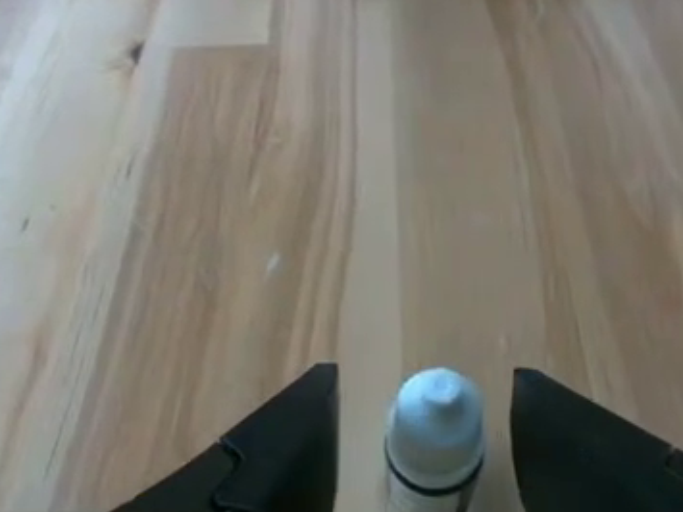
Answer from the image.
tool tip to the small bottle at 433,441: 0.010 metres.
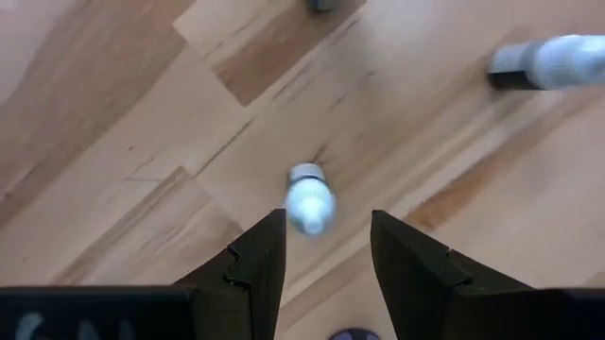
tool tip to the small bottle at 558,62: 0.091 metres.
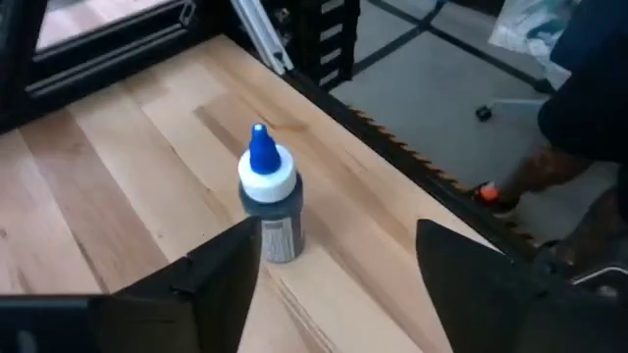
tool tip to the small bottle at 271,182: 0.055 metres.
